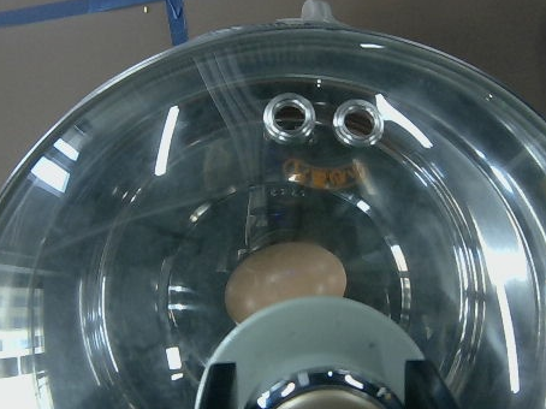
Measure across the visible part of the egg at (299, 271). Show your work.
Actual span ≈ 6.1 cm
Opposite edges: (225, 290), (341, 261)
Span in pixels = √((341 − 225)² + (290 − 261)²) = 120 px
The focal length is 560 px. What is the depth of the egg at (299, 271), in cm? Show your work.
Depth = focal length × actual span ÷ span in pixels = 560 × 6.1 ÷ 120 = 28.5 cm
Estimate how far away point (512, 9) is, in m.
0.334
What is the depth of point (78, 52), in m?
0.331
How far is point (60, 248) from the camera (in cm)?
21.7
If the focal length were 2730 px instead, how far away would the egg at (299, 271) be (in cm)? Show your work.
Depth = focal length × actual span ÷ span in pixels = 2730 × 6.1 ÷ 120 = 138.8 cm
